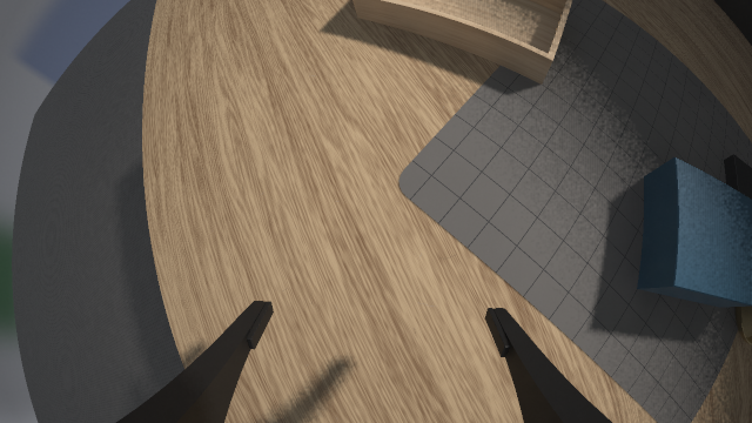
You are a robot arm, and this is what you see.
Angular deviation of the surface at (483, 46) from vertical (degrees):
0
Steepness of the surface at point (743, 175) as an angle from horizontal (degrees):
1
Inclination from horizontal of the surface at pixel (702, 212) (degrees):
0
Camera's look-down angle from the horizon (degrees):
73
